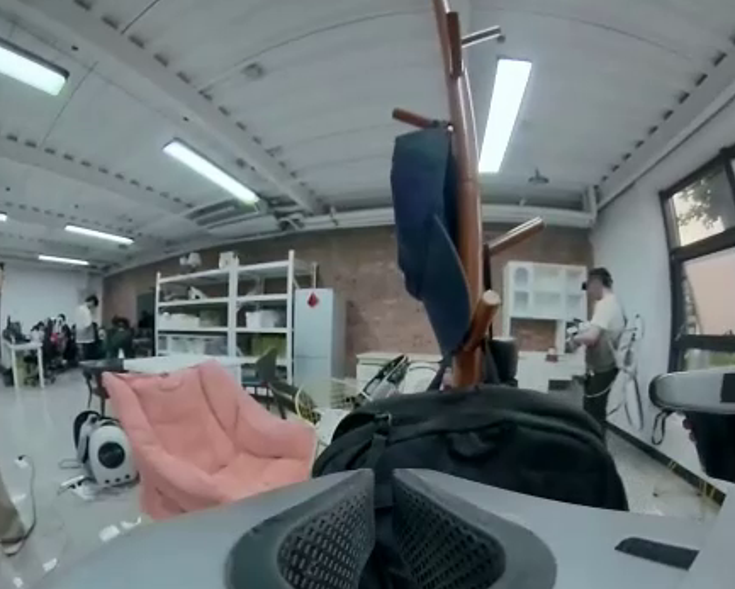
<question>Point (219, 484) is how far from the camera in m? Reply in plain English.</question>
<answer>Approximately 0.59 m.</answer>
<question>Point (308, 321) is how far from the camera in m? Reply in plain English.</question>
<answer>Approximately 2.98 m.</answer>
<question>Point (304, 304) is how far from the camera in m? Reply in plain English.</question>
<answer>Approximately 3.02 m.</answer>
<question>Point (523, 381) is how far from the camera in m? Reply in plain English.</question>
<answer>Approximately 2.29 m.</answer>
<question>Point (269, 184) is how far from the camera in m? Reply in plain English.</question>
<answer>Approximately 3.13 m.</answer>
<question>Point (279, 117) is how far from the camera in m? Reply in plain English.</question>
<answer>Approximately 2.09 m.</answer>
<question>What distance separates point (269, 184) from point (201, 218) in m? Reply in plain English.</question>
<answer>1.30 m or so.</answer>
